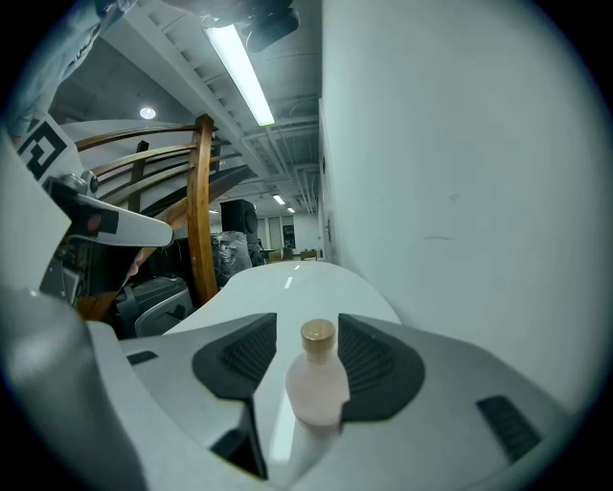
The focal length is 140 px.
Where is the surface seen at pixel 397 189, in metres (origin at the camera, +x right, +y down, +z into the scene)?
(0.174, -0.110, 0.239)

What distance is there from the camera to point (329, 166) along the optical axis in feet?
3.51

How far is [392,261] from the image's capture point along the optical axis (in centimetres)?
29.0

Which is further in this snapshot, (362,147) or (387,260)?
(362,147)

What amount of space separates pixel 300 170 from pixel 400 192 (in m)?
2.60

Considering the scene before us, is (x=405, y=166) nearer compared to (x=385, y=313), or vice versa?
(x=405, y=166)

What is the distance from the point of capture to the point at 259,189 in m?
3.33

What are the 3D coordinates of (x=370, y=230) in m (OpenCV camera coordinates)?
(0.192, -0.050, 0.415)

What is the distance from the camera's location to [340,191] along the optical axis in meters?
0.80

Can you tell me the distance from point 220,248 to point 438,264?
5.607 feet

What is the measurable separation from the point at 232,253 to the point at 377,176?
1646 millimetres

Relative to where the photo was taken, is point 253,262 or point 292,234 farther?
point 292,234

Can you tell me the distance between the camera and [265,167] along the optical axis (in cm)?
246.4

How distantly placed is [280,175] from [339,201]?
2.37 metres

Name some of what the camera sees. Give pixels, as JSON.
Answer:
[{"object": "tan cap", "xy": [318, 336]}]

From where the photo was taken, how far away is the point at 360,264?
0.54 metres

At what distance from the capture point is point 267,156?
2.34 m

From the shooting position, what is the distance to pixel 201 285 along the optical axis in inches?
42.21
